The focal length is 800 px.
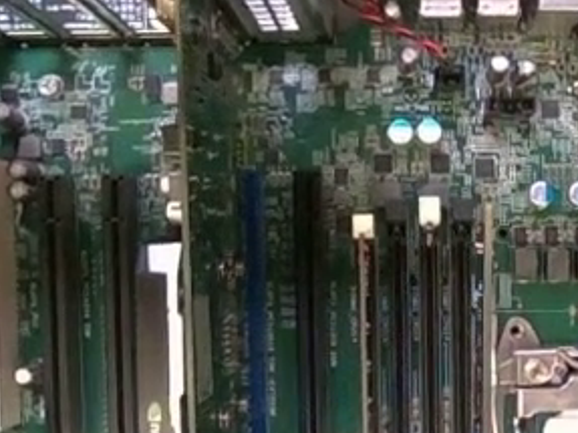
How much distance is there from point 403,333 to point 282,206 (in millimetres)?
57

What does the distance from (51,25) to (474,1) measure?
0.131 m

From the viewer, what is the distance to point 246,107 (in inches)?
10.68

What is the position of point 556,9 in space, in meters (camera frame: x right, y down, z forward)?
(0.079, -0.061, 0.232)

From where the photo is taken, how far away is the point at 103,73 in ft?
0.911

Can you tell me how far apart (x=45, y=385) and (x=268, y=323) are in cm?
7.3

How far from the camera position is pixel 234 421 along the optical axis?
229mm

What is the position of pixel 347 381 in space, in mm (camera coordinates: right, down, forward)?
(19, 54, 258)

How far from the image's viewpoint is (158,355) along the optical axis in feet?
0.646

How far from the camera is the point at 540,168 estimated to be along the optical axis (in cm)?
25.5

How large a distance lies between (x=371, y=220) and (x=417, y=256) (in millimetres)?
23

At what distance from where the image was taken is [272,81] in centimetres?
27.0

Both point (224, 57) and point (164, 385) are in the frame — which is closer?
point (164, 385)

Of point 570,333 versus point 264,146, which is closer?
point 570,333

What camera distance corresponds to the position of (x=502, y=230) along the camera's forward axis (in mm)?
255

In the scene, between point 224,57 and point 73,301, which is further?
point 73,301

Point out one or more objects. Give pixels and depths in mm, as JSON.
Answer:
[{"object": "black expansion card", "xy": [160, 421], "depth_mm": 195}]

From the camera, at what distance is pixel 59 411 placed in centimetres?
26.2
